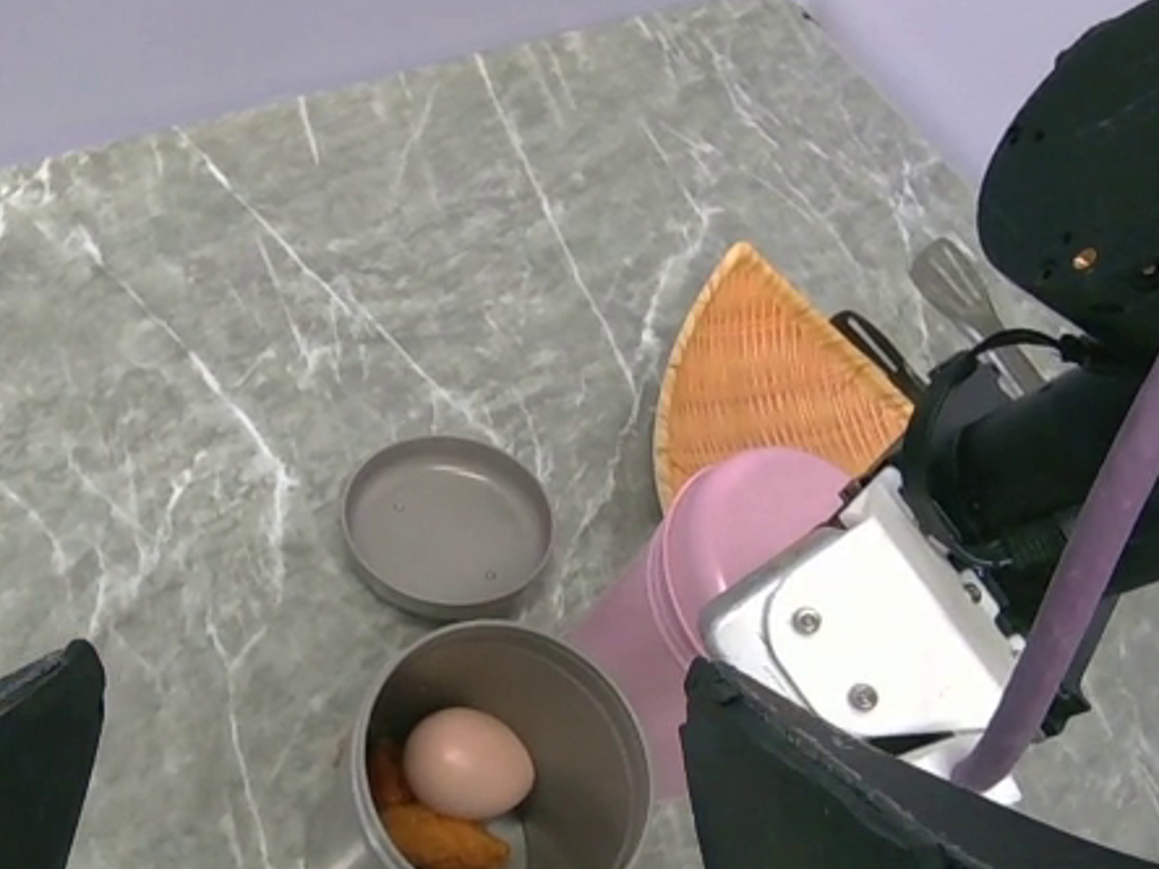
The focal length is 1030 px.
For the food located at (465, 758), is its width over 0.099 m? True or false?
False
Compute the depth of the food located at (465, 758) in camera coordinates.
It's roughly 0.43 m from the lens.
